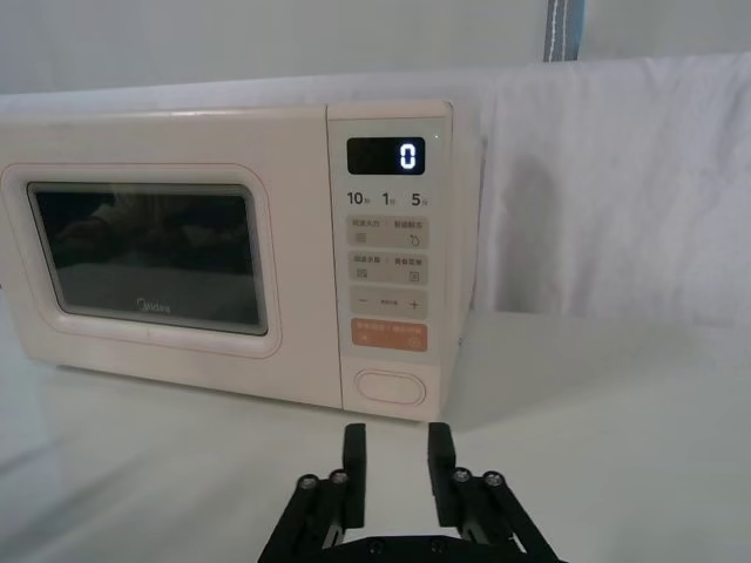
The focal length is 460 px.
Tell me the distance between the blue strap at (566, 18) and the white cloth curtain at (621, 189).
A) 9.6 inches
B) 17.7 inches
A) 9.6 inches

